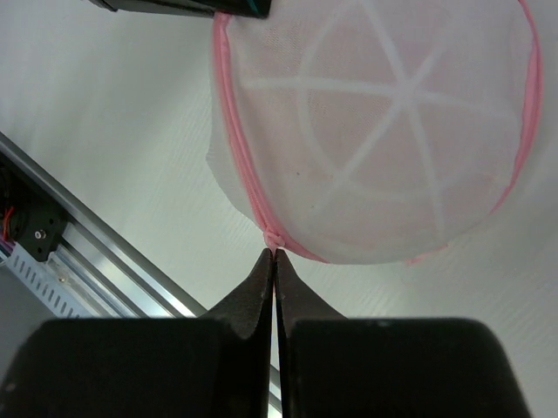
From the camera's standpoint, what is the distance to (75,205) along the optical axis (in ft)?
1.18

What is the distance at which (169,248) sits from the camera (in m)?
0.32

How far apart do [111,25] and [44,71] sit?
0.325ft

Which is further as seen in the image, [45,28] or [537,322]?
[45,28]

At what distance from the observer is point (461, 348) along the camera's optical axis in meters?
0.03

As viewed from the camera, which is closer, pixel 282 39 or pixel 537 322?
pixel 282 39

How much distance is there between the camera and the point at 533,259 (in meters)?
0.22

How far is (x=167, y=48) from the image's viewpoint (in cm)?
30.0

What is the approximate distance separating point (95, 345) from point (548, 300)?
276mm

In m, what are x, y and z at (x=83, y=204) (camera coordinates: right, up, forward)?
(-0.206, 0.006, 0.359)

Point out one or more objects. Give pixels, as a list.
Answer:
- bag (384, 131)

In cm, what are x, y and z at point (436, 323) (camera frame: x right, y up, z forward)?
(1.6, -1.2, 3.4)

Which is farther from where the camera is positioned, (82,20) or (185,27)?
(82,20)

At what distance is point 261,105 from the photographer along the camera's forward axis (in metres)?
0.17

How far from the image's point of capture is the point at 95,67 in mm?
331

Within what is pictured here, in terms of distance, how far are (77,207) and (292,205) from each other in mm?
289

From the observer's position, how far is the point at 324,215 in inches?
7.07

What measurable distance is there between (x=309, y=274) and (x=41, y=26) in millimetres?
370
